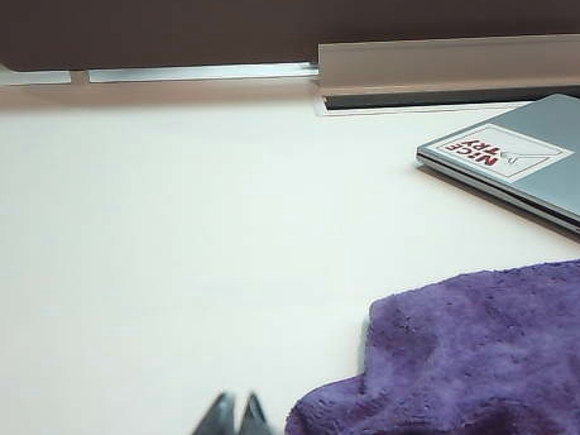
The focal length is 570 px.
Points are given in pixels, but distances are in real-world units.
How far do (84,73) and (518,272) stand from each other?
650mm

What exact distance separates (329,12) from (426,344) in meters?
0.55

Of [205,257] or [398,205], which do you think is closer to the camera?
[205,257]

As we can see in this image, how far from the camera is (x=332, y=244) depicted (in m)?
0.42

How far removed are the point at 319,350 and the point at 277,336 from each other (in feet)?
0.09

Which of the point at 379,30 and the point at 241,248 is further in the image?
the point at 379,30

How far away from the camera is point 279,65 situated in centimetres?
79.2

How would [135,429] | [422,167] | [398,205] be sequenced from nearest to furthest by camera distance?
[135,429] → [398,205] → [422,167]

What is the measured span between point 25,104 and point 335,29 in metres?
0.40

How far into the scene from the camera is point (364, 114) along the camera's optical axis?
65.6cm

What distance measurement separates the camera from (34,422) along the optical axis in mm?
295

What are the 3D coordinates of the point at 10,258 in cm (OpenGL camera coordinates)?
(-20.2, -2.9, -42.0)

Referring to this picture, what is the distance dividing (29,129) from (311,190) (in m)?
0.34

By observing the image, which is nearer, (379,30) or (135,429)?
(135,429)

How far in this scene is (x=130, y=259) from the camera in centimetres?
41.5

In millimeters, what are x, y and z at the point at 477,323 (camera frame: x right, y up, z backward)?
(96, -54, -297)

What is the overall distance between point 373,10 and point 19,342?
0.58 m

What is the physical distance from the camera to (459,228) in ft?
1.44

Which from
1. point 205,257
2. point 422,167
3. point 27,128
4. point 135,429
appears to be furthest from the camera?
point 27,128

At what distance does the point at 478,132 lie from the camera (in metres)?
0.55

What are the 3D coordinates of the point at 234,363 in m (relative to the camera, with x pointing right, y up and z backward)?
(-0.031, -0.081, -0.325)

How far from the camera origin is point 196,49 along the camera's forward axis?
75.1cm

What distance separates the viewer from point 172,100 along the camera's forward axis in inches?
28.10
